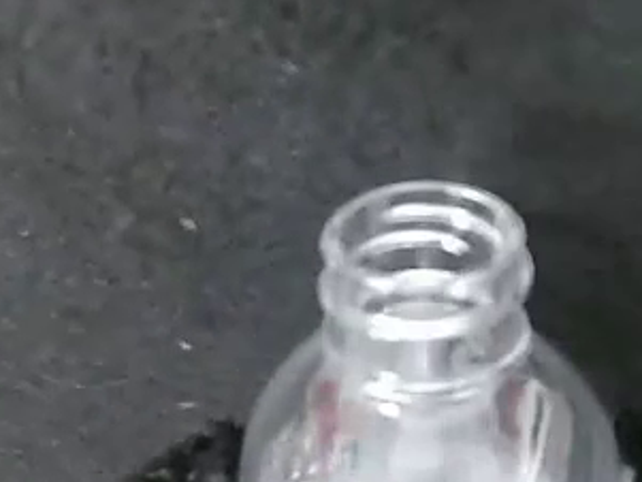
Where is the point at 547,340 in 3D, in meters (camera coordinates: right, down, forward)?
(0.027, 0.012, 0.115)

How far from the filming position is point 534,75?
9.9 cm

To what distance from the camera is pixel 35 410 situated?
0.507ft

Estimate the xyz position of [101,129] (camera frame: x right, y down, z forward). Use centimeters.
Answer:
(-2.7, -1.3, 12.0)

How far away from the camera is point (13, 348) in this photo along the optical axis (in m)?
0.147

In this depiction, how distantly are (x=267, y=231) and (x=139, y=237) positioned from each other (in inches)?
0.73

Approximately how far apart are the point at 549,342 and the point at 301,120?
0.039 meters

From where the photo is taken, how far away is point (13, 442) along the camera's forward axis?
16.1 centimetres

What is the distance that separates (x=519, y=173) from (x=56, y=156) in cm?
5.8

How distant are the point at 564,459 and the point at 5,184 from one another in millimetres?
79

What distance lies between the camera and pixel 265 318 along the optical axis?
12.8 cm

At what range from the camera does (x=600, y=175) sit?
0.337ft

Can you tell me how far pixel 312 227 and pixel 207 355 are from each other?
0.095 ft

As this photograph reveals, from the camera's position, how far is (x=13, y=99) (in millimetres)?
121

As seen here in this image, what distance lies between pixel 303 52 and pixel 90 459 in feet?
0.275

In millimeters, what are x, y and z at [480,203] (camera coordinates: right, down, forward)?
(17, -4, 106)

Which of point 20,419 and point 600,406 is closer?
point 600,406

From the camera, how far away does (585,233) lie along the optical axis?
4.20 inches

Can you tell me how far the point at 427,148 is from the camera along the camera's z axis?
107mm
